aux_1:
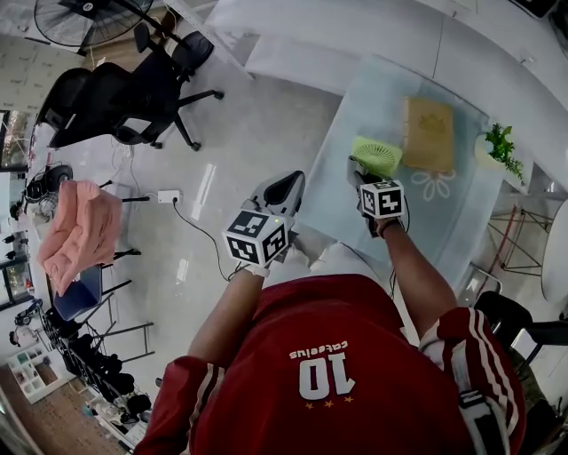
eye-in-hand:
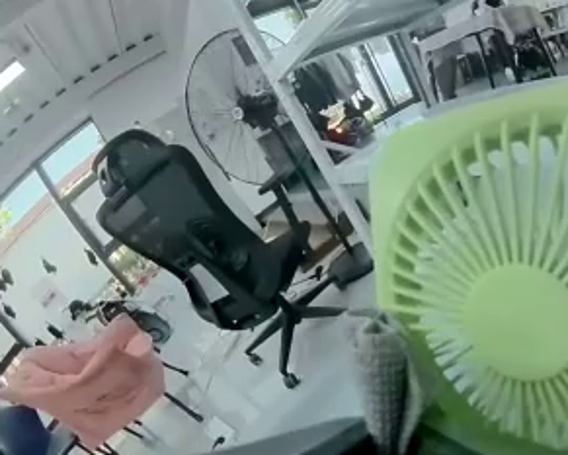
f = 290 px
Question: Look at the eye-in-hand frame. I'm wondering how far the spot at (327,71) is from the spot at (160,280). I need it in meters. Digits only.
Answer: 3.46

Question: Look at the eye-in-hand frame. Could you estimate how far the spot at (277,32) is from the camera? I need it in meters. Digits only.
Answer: 4.22

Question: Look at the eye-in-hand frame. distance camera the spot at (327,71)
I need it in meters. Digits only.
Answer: 4.07

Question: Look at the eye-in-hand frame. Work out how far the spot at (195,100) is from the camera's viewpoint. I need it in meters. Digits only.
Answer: 3.66

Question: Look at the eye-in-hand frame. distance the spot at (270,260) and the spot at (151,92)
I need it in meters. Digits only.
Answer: 3.38

